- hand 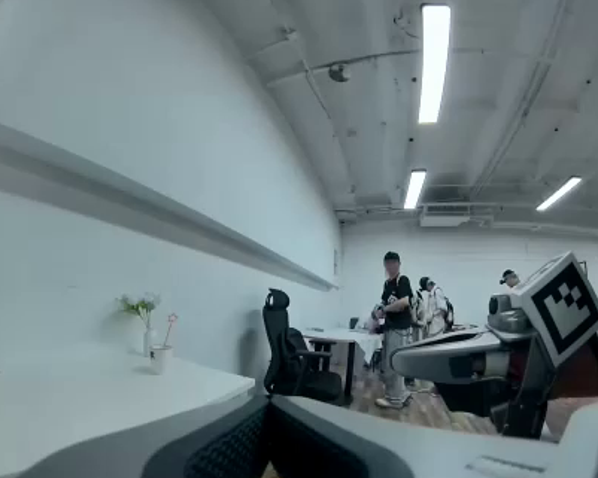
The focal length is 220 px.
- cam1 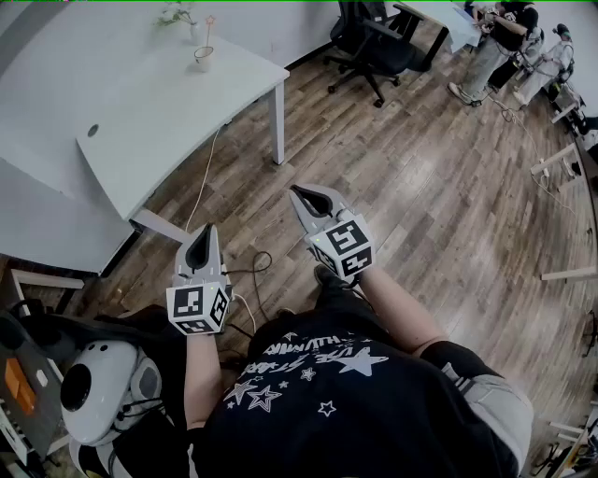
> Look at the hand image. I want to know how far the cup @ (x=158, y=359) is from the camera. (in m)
0.59 metres, roughly.
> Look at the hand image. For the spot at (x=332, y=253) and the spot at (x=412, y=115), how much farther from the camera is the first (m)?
1.39 metres farther.
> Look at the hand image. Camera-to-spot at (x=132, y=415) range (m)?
Somewhere near 0.31 metres.
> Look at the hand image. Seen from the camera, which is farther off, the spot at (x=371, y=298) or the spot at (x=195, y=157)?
That's the spot at (x=371, y=298).
